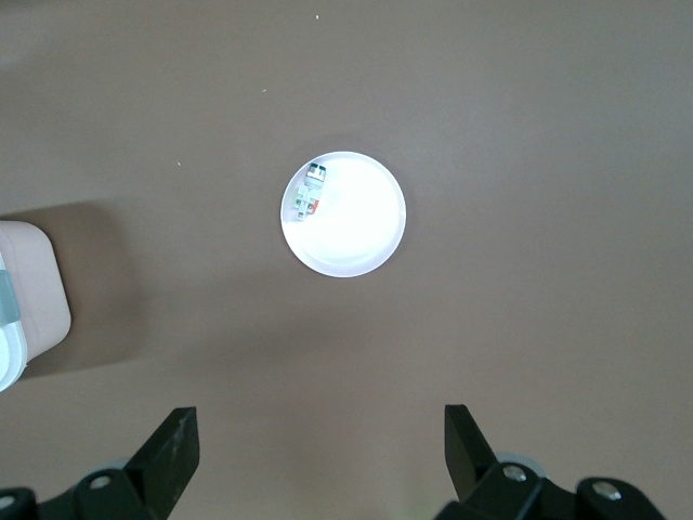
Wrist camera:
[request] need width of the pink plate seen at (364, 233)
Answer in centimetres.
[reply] I'd put it at 19 cm.
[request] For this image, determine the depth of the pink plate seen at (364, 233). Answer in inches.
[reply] 25 in, roughly.
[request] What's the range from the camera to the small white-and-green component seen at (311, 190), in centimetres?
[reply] I'd estimate 60 cm.
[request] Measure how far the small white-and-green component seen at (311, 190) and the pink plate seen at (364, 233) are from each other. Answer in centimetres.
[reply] roughly 10 cm
